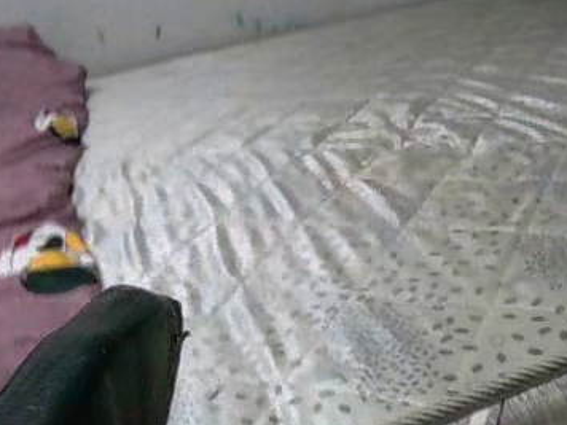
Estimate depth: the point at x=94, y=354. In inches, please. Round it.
approx. 3 inches
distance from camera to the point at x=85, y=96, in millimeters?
approx. 1286 millimeters
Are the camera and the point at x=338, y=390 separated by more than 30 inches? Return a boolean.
false
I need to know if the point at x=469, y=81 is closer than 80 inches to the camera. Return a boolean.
true
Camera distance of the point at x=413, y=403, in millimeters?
approx. 334 millimeters
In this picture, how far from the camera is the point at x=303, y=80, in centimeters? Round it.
approx. 106 centimeters
